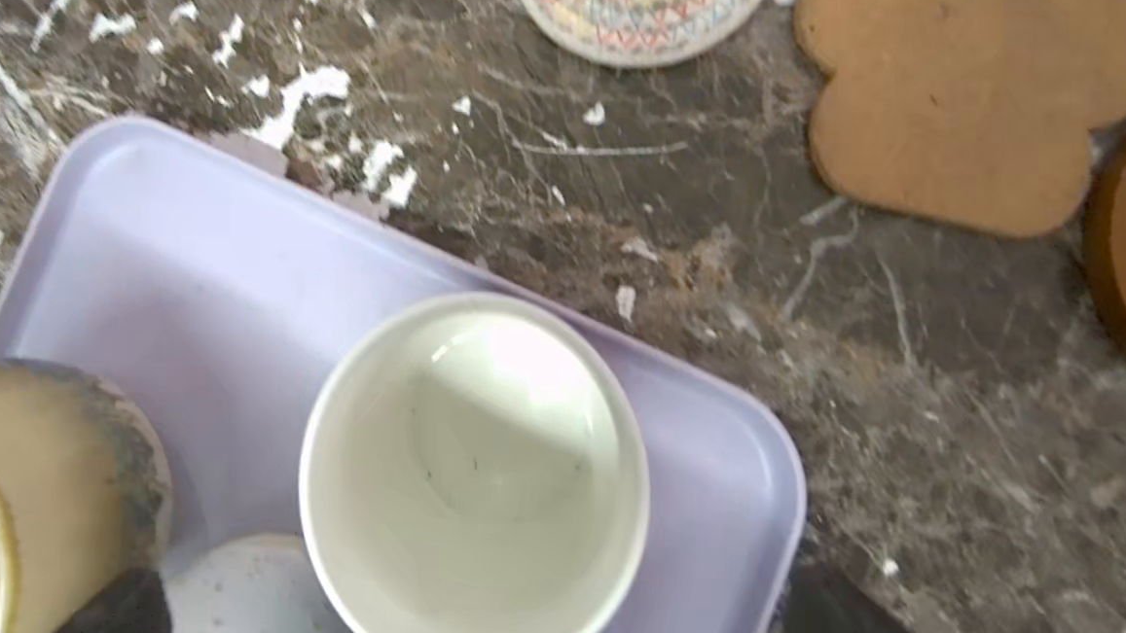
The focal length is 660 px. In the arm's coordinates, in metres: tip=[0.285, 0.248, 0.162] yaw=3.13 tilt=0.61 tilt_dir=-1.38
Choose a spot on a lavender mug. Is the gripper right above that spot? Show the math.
Lavender mug: at (473, 484)
Spot straight below the gripper: (521, 431)
Gap right in the picture ≈ -0.018 m
Gap up in the picture ≈ -0.018 m
Picture right, in the arm's axes = (cos(yaw), sin(yaw)) = (cos(3.13), sin(3.13)) = (-1.000, 0.012)
Picture up, in the arm's axes = (-sin(yaw), cos(yaw)) = (-0.012, -1.000)
Move = gap right × picture right + gap up × picture up = -0.018 × (-1.000, 0.012) + (-0.018) × (-0.012, -1.000) = (0.018, 0.018) m
New position = tip + move = (0.285, 0.248) + (0.018, 0.018) = (0.303, 0.266) m
Length of the move = √(0.018² + 0.018²) = 0.025 m
Lined up (within 0.02 m)? 0.025 ≥ 0.02, so no
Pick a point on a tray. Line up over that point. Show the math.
Tray: at (169, 252)
Spot straight below the gripper: (521, 431)
Gap right in the picture ≈ -0.144 m
Gap up in the picture ≈ 0.063 m
Picture right, in the arm's axes = (cos(yaw), sin(yaw)) = (cos(3.13), sin(3.13)) = (-1.000, 0.012)
Picture up, in the arm's axes = (-sin(yaw), cos(yaw)) = (-0.012, -1.000)
Move = gap right × picture right + gap up × picture up = -0.144 × (-1.000, 0.012) + 0.063 × (-0.012, -1.000) = (0.143, -0.065) m
New position = tip + move = (0.285, 0.248) + (0.143, -0.065) = (0.428, 0.183) m
Length of the move = √(0.143² + (-0.065)²) = 0.157 m
Lined up before moving (within 0.02 m)? 0.157 ≥ 0.02, so no
